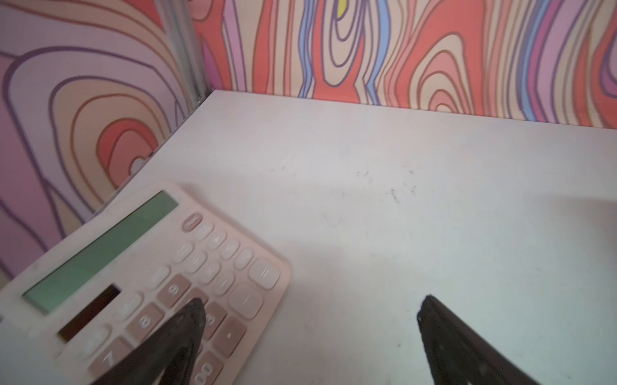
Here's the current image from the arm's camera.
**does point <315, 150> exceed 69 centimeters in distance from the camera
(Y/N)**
N

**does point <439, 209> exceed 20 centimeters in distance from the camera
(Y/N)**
Y

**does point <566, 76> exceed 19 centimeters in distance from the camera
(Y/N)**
Y

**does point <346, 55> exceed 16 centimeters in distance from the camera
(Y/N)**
Y

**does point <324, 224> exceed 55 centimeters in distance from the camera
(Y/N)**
N

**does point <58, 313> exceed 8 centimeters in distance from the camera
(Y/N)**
Y

